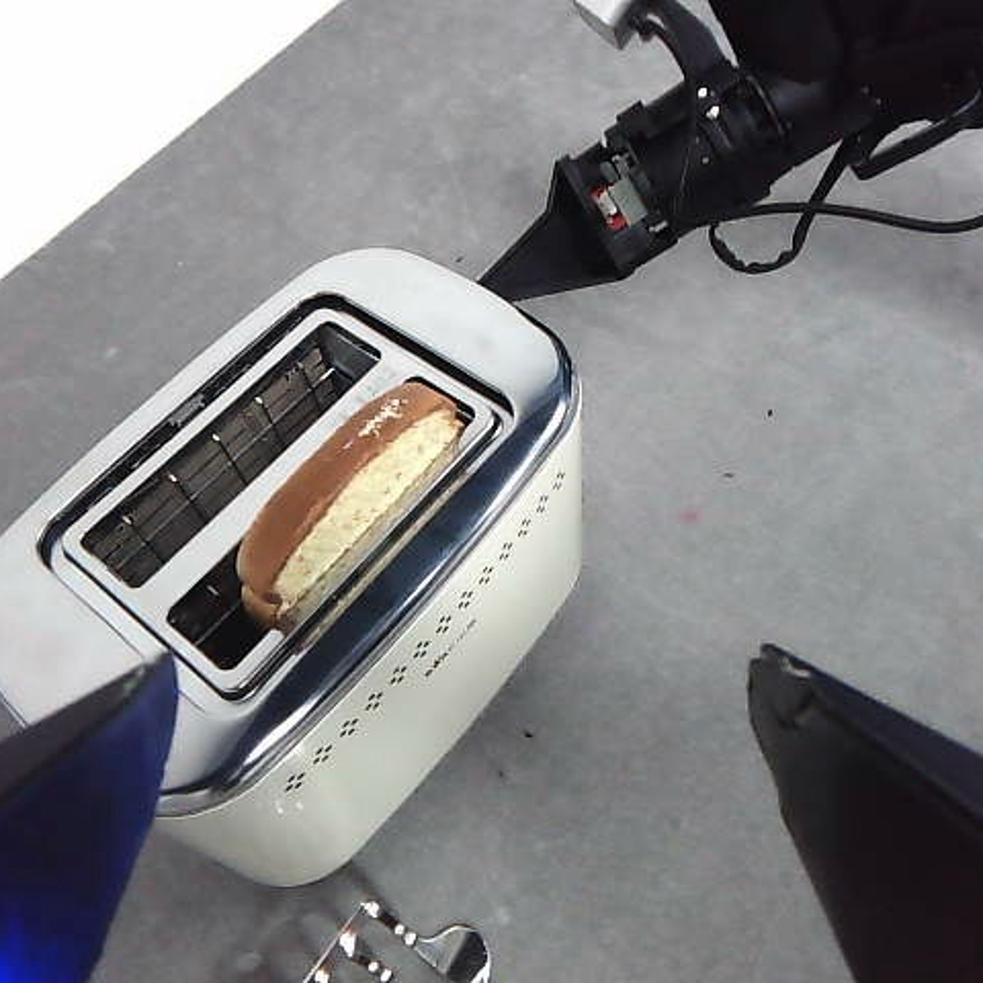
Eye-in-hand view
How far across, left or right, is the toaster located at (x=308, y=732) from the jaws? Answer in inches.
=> 2.2 in left
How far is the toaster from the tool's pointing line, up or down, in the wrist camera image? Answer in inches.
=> 4.8 in down
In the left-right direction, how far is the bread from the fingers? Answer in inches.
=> 1.1 in left
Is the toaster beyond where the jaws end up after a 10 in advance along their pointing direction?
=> no
